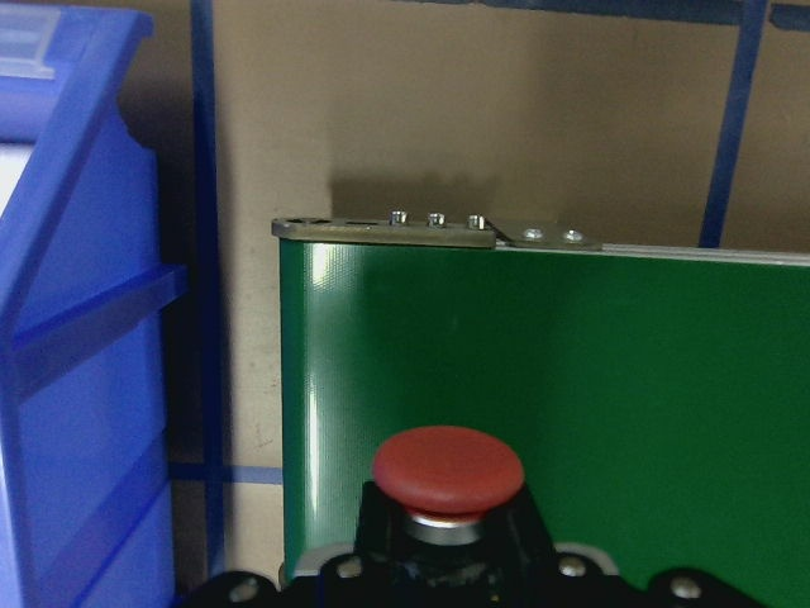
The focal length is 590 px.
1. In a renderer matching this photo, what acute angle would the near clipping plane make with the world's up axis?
75°
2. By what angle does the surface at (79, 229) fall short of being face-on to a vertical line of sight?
85°
